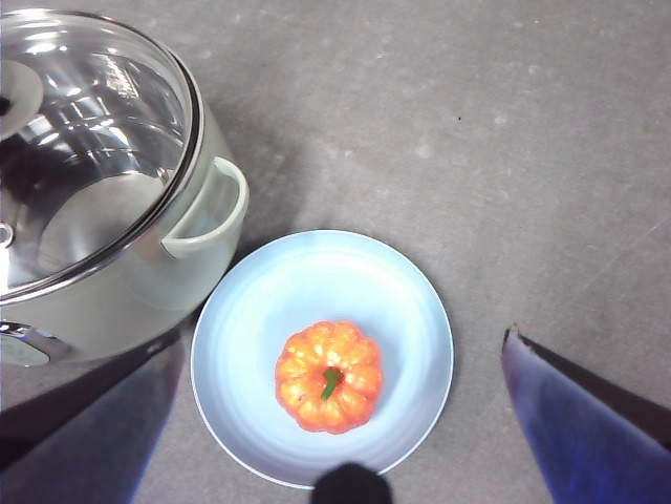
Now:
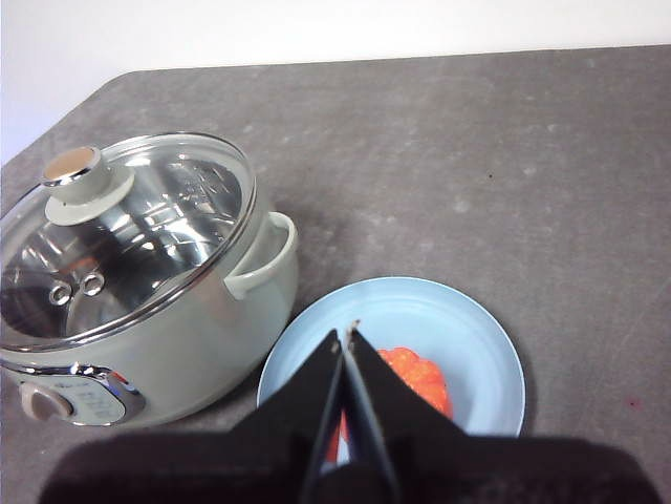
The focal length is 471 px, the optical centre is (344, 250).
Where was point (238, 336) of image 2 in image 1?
[174, 290]
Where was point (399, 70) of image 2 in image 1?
out of view
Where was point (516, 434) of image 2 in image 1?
[436, 410]
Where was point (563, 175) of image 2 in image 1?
[532, 133]
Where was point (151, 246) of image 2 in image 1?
[70, 148]
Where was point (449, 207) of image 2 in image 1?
[411, 149]
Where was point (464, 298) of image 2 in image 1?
[412, 266]
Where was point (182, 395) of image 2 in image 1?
[111, 344]
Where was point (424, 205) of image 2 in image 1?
[385, 141]
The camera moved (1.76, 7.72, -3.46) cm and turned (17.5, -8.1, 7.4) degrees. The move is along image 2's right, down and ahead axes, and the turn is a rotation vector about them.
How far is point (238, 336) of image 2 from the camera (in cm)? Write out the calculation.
Same point in image 1: (174, 290)
Lens distortion: small
Corrected for the turn = (174, 290) rotated by (-17.5, 8.1, -7.4) degrees = (252, 458)
Disparity in y = 458 - 336 = 122 px
Pixels from centre = 458 - 250 = 208 px
Depth = (focal length * move down - pixels from centre * move ahead) / disparity = (471 * 7.72 - 208 * (-3.46)) / 122 = (3636.12 - (-719.68)) / 122 = 4355.8 / 122 = 35.7 cm
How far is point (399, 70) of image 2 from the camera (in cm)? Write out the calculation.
Same point in image 1: out of view, so can't triangulate
Depth by eye: about 72.8 cm
